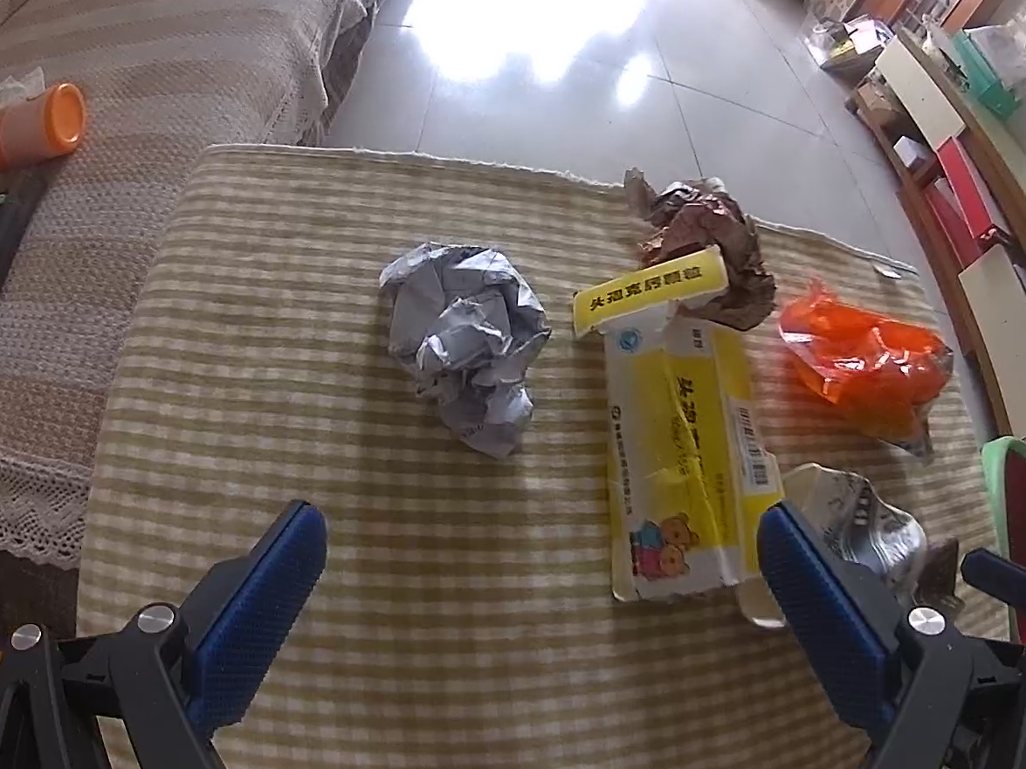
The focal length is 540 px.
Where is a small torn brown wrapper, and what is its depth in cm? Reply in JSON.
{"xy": [695, 214], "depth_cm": 24.1}
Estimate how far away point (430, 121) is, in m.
0.94
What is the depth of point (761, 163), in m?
1.19
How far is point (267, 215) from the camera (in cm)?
23.7
